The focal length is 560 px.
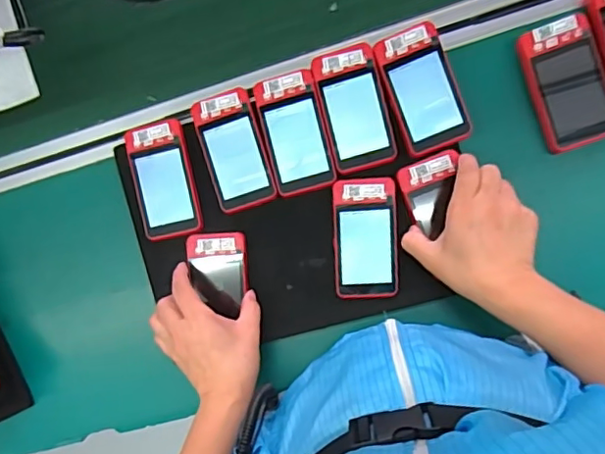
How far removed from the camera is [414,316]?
1.956 feet

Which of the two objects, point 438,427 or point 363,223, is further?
point 363,223

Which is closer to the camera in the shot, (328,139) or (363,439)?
(363,439)

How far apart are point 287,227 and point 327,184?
0.198 ft

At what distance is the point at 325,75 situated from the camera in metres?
0.585

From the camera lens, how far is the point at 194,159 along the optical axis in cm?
59.3

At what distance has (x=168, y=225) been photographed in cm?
59.6

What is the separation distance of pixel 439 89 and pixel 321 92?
0.115 m

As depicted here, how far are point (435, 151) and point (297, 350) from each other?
10.13 inches

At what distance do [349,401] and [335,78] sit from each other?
1.098ft

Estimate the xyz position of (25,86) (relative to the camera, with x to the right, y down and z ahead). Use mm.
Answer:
(-252, -127, 502)

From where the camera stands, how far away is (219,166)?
1.942ft

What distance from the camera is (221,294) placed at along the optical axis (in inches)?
24.41

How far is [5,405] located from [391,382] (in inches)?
17.57

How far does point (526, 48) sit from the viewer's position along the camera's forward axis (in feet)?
1.905

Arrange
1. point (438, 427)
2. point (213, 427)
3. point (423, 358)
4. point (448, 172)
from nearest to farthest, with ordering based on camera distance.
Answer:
1. point (438, 427)
2. point (423, 358)
3. point (213, 427)
4. point (448, 172)

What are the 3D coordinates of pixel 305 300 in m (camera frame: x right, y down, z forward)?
(0.002, 0.080, 0.599)

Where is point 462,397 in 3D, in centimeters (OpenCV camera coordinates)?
(10.4, 11.3, 36.9)

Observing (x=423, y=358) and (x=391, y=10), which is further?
(x=391, y=10)

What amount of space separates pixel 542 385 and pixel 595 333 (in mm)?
86

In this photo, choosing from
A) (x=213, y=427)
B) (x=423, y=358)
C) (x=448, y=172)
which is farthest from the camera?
(x=448, y=172)

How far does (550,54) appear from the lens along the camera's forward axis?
0.586m

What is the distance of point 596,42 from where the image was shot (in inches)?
23.13
